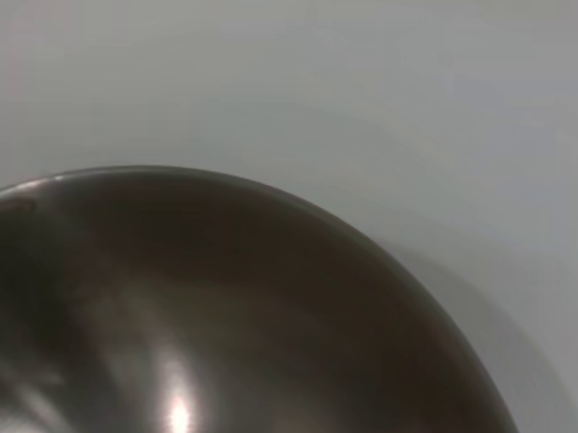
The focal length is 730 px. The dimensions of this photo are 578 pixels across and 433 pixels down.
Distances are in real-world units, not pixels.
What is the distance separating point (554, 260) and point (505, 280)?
0.021 m

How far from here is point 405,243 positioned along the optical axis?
299mm

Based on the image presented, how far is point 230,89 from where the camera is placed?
0.346 metres

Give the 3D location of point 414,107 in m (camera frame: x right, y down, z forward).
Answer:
(0.056, -0.049, 0.331)

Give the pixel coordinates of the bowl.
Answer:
[189, 367]

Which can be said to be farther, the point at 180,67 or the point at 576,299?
the point at 180,67

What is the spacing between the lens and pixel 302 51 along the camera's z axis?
0.353 m

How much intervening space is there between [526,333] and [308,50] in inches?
6.54

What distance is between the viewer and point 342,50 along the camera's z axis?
0.351m

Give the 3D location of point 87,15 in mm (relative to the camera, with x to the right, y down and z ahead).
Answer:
(-101, -101, 378)

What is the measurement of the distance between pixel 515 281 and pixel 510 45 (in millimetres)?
120

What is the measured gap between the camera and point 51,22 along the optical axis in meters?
0.378

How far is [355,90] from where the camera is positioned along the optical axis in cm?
33.9

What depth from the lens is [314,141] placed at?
0.328 m

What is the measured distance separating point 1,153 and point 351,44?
0.555 feet

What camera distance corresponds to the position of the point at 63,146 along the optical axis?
1.114ft
